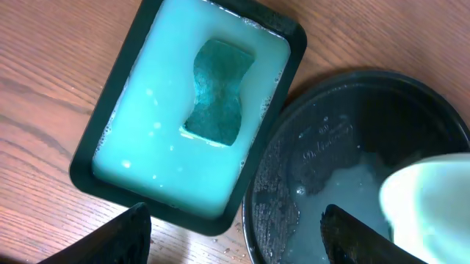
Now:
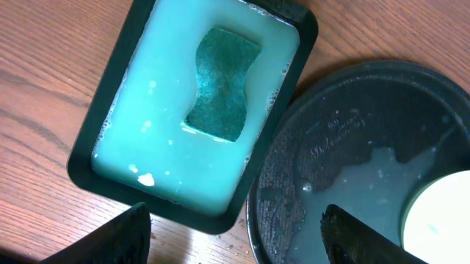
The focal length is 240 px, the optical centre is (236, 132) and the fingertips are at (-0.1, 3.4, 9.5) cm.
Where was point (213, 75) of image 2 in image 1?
[210, 83]
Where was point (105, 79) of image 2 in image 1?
[107, 87]
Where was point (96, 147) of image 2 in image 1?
[97, 152]
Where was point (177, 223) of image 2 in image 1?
[175, 226]
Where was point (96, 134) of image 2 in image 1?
[97, 140]
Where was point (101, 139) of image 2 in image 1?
[102, 145]
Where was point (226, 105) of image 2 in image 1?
[222, 111]
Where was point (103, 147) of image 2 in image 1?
[103, 152]
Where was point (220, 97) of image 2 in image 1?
[217, 103]
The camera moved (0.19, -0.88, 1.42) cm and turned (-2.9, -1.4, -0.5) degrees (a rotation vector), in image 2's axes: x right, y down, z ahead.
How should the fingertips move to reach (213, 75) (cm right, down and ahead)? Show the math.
In image 1: (210, 83)
Lens distortion: small
Corrected for the turn = (210, 83) rotated by (2.9, 1.4, 0.5) degrees = (216, 70)
Parallax in y = 70 − 75 = -5 px, too small to triangulate
Depth by eye ≈ 26.6 cm
Right of the camera = (x − centre x) × depth ÷ focal length = (213 − 236) × 26.6 ÷ 240 = -2.5 cm
Down from the camera = (y − centre y) × depth ÷ focal length = (75 − 132) × 26.6 ÷ 240 = -6.3 cm
Offset = (right, down, depth) − fingertips = (-2.5, -6.3, 26.6) − (-0.1, 3.4, 9.5) = (-2.4, -9.7, 17.1) cm
Between the fingers? no
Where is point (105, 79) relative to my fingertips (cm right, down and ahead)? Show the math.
In image 1: (107, 87)
Lens distortion: small
Corrected for the turn = (107, 87) rotated by (2.9, 1.4, 0.5) degrees = (114, 74)
Parallax in x = 114 − 105 = 9 px, too small to triangulate
Depth by eye ≈ 26.4 cm
Right of the camera ≈ -14.6 cm
Down from the camera ≈ -5.9 cm
Offset = (right, down, depth) − fingertips = (-14.6, -5.9, 26.4) − (-0.1, 3.4, 9.5) = (-14.5, -9.3, 16.9) cm
Between the fingers? no
